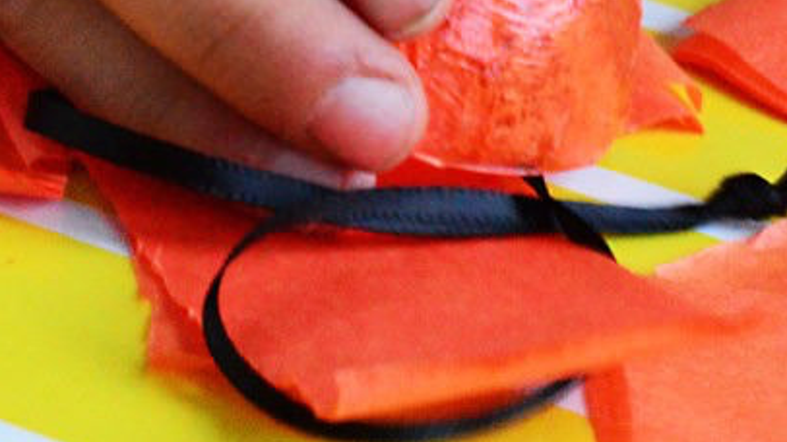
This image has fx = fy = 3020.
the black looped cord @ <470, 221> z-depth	35.0 cm.
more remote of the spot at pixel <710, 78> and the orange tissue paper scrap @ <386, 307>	The spot at pixel <710, 78>.
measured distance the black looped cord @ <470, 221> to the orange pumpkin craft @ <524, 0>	2.7 cm.
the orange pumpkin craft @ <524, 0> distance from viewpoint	35.6 cm.
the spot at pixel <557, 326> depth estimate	33.4 cm.
